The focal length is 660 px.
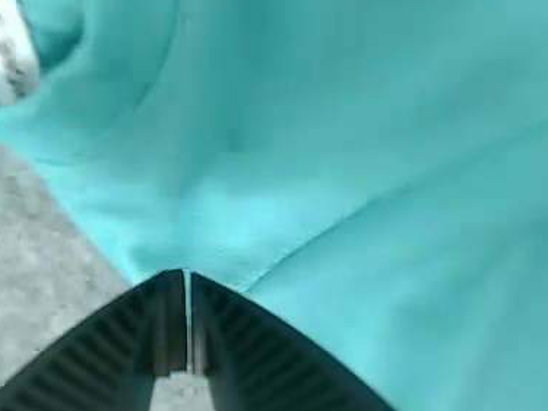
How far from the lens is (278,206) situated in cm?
15.1

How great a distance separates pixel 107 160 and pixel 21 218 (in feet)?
0.084

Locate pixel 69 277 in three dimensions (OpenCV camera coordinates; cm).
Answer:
(-4.8, 1.7, 15.3)

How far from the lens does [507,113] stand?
5.88 inches

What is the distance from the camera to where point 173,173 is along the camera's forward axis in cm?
14.7

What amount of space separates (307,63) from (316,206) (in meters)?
0.032

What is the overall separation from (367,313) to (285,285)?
20 mm

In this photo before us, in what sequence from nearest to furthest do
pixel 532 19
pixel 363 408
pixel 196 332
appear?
pixel 363 408 → pixel 196 332 → pixel 532 19

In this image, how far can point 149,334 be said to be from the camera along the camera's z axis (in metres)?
0.115

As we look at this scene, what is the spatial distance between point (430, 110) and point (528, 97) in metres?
0.021

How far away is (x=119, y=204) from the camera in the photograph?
144 millimetres

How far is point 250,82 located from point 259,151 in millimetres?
16

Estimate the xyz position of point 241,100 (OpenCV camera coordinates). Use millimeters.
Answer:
(-7, -24, 147)

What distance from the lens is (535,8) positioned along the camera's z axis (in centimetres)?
14.5

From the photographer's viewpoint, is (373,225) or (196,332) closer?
(196,332)

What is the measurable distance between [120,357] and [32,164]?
0.190 feet

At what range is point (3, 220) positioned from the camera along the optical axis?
14.8 centimetres

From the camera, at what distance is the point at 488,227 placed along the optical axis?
0.494ft

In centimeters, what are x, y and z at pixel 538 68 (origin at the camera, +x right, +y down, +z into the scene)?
(5.7, -3.0, 14.8)

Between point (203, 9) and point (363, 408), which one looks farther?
point (203, 9)

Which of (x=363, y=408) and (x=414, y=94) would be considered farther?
(x=414, y=94)

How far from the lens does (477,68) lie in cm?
14.7

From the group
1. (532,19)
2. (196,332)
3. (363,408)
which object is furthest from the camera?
(532,19)
